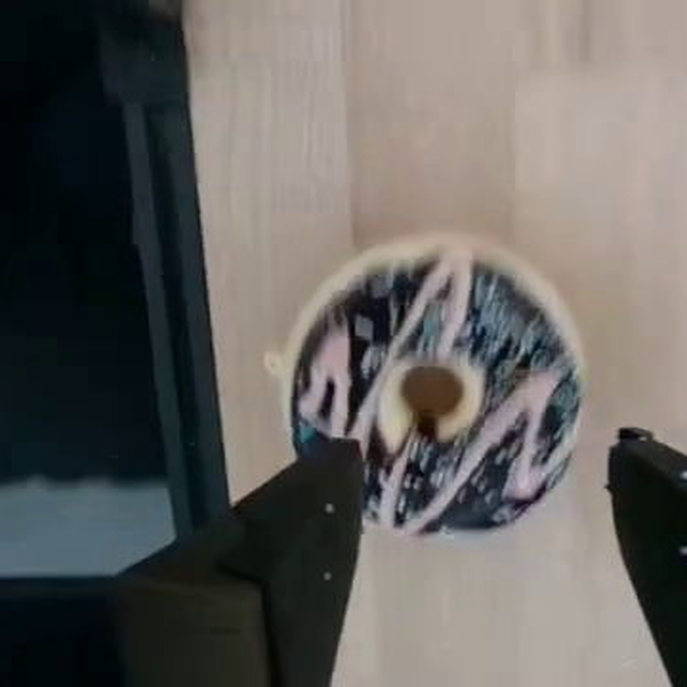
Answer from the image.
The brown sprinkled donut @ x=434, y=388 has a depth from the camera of 6.0 in.
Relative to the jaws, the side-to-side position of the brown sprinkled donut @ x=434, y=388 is 0.3 in left.
